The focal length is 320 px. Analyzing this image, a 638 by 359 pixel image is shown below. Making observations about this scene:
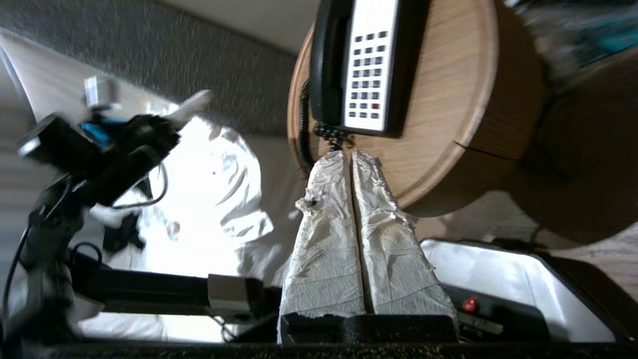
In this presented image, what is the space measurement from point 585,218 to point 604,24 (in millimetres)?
422

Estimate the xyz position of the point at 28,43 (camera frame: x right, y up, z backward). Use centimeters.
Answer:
(-60.5, 28.1, -65.6)

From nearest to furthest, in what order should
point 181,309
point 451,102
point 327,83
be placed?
point 451,102 → point 327,83 → point 181,309

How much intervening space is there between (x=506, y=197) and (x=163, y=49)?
3.189 ft

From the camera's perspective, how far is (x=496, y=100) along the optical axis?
0.350 metres

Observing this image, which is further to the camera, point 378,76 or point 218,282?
point 218,282

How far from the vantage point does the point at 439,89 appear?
0.387 metres

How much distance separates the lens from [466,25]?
0.359m

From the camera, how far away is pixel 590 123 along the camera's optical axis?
0.740 meters

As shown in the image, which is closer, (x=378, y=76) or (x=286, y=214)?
(x=378, y=76)

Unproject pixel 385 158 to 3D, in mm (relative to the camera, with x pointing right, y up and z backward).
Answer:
(92, 30, -451)

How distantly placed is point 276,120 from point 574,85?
0.733 meters

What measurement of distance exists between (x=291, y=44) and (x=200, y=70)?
0.289 metres

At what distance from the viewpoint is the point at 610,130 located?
28.03 inches

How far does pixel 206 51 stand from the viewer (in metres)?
0.807

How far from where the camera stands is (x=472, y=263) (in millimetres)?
681

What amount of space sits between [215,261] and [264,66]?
57.2cm

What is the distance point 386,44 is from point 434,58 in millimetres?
63

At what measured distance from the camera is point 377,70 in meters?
0.411

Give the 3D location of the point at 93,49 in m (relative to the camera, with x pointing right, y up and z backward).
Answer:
(-0.481, 0.276, -0.671)

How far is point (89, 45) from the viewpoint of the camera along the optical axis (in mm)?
666

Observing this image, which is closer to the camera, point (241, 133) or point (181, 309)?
point (181, 309)

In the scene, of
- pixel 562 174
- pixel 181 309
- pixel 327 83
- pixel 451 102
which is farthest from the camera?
pixel 562 174
